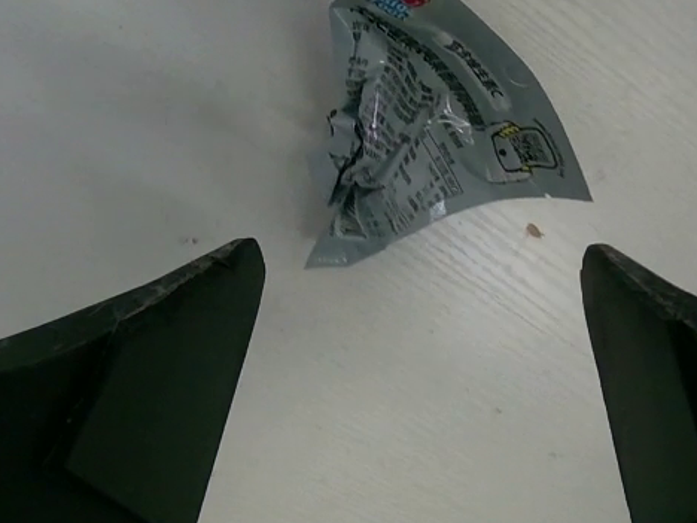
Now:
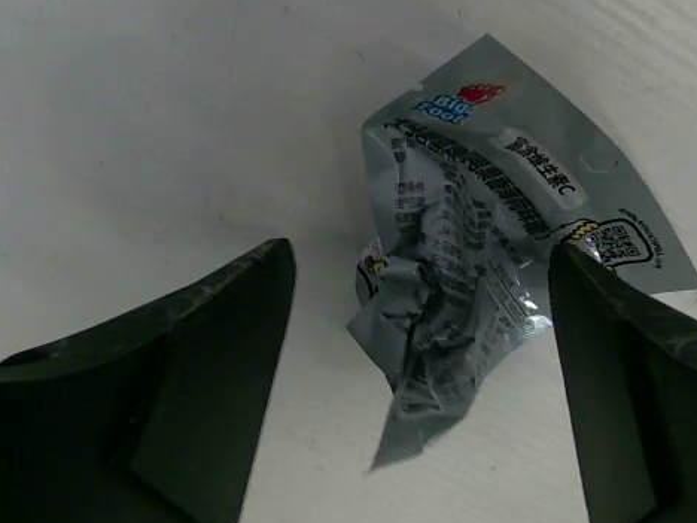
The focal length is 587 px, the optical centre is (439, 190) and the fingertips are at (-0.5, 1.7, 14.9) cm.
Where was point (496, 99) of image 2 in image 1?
[426, 6]
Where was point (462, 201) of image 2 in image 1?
[403, 82]
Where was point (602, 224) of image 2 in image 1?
[522, 129]
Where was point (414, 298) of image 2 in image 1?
[351, 147]
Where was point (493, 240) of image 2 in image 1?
[438, 122]
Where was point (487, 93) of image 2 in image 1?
out of view
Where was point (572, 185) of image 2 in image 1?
[500, 91]
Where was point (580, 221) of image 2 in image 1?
[506, 122]
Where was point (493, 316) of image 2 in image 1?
[431, 183]
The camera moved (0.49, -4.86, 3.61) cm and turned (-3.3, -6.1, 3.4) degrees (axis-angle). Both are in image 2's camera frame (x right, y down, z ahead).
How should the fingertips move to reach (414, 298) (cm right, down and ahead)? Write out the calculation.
In image 1: (351, 147)
Lens distortion: small
With the camera's turn undone = (351, 147) rotated by (3.3, 6.1, -3.4) degrees = (410, 117)
Shift in y = 117 - 298 = -181 px
Pixels from centre = 117 - 190 = -73 px
Depth = (focal length · move down - pixels from centre · move ahead) / shift = (587 · (-4.86) - (-73) · 3.61) / (-181) = (-2852.82 - (-263.53)) / (-181) = -2589.29 / (-181) = 14.3 cm
Right of the camera = (x - centre x) · depth / focal length = (414 - 439) · 14.3 / 587 = -0.6 cm
Down from the camera = (y - centre y) · depth / focal length = (298 - 190) · 14.3 / 587 = 2.6 cm
Offset = (right, down, depth) - fingertips = (-0.6, 2.6, 14.3) - (-0.5, 1.7, 14.9) = (-0.1, 0.9, -0.6) cm
Is that point where the fingertips would close? yes
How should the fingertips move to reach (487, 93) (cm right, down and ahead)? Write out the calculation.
In image 1: out of view, so can't triangulate
Estimated depth ≈ 13.3 cm
Right of the camera = (x - centre x) · depth / focal length = (487 - 439) · 13.3 / 587 = 1.1 cm
Down from the camera = (y - centre y) · depth / focal length = (93 - 190) · 13.3 / 587 = -2.2 cm
Offset = (right, down, depth) - fingertips = (1.1, -2.2, 13.3) - (-0.5, 1.7, 14.9) = (1.6, -3.9, -1.6) cm
Is that point where the fingertips would close? no
